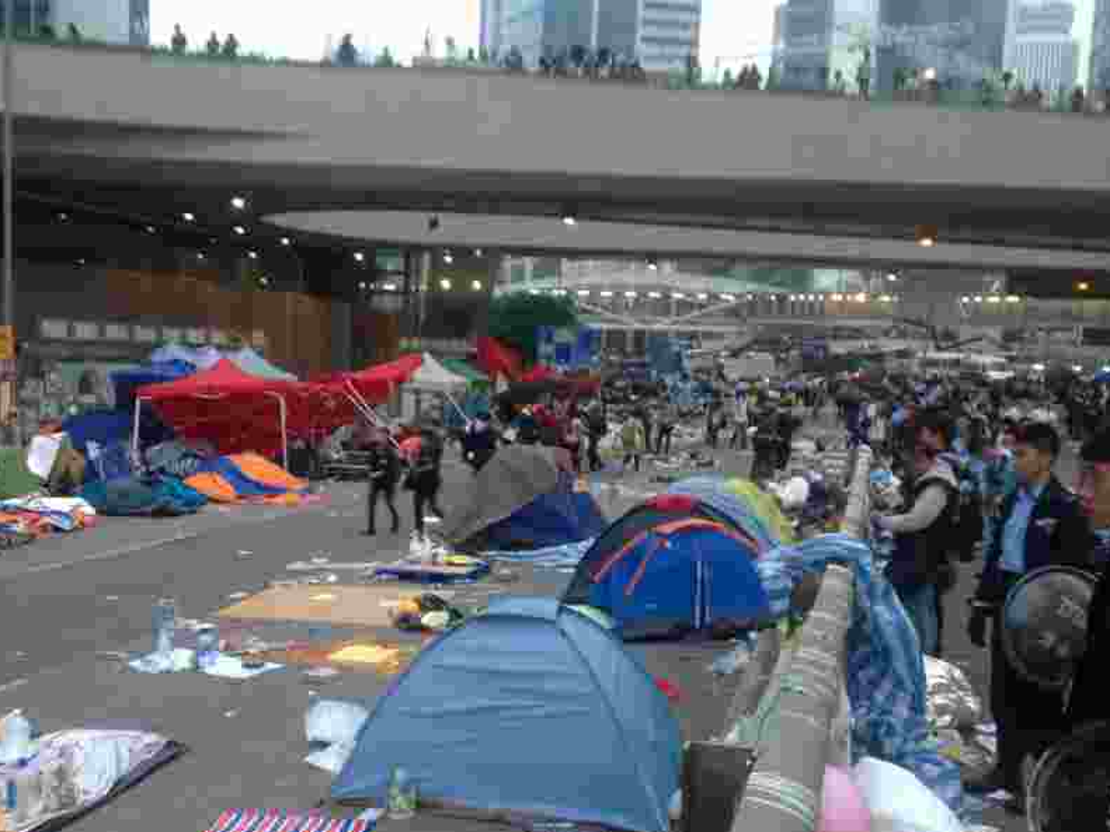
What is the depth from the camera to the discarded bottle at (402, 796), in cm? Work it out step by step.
Edges: (401, 768), (397, 818)
Real size across the view ≈ 28.9 cm
Size in the image = √((401 - 397)² + (818 - 768)²) = 50 px
Focal length ≈ 1320 px
Depth = focal length × real size / size in the image = 1320 × 28.9 / 50 = 763.0 cm
